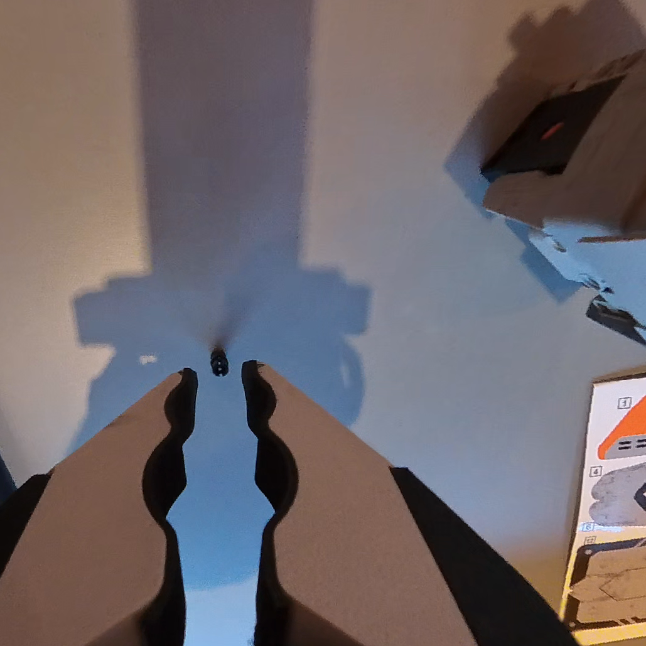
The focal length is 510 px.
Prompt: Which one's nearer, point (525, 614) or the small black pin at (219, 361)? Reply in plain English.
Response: From the camera's viewpoint, the closer of point (525, 614) and the small black pin at (219, 361) is point (525, 614).

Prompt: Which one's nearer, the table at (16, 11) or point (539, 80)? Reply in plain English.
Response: From the camera's viewpoint, the closer of the table at (16, 11) and point (539, 80) is the table at (16, 11).

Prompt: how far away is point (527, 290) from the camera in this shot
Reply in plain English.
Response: From the lens, point (527, 290) is about 19 cm away.

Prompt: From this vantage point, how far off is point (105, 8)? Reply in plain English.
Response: Along the camera's viewing axis, point (105, 8) is 15 cm out.

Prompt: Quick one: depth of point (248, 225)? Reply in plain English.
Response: In camera coordinates, point (248, 225) has a depth of 17 cm.

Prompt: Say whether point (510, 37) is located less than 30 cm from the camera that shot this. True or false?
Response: True.

